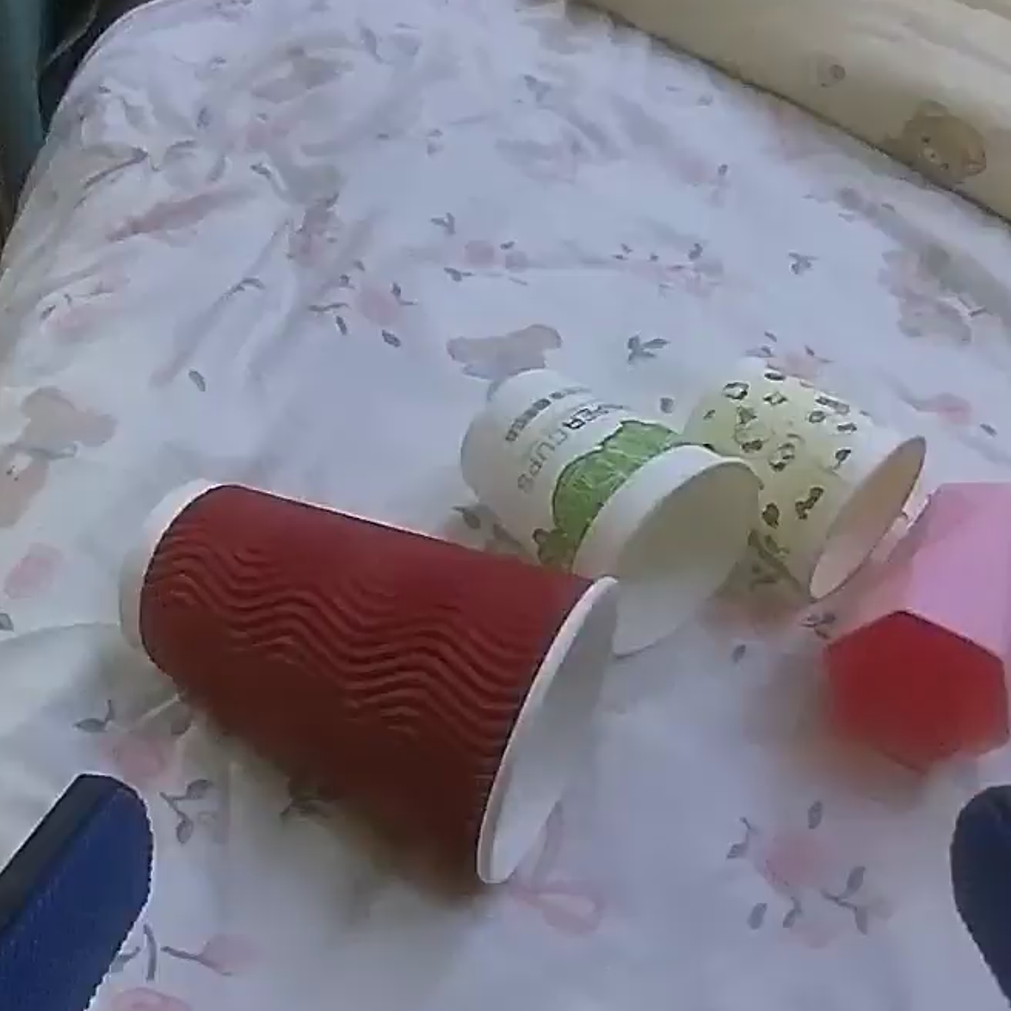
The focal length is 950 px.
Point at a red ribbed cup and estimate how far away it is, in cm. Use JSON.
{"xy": [358, 675], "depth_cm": 22.4}
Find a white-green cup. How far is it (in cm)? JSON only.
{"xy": [591, 478], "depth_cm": 28.4}
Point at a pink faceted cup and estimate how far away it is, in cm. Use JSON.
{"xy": [943, 631], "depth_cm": 26.7}
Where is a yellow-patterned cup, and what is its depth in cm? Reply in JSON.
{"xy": [799, 470], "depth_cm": 31.2}
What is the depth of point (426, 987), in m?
0.231
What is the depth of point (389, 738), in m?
0.220
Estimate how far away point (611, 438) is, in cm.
29.1
